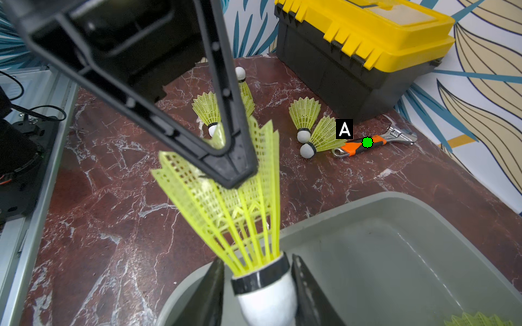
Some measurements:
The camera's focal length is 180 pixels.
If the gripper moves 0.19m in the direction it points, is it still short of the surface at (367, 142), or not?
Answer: yep
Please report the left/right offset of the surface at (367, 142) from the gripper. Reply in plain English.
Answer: Roughly 0.218m right.
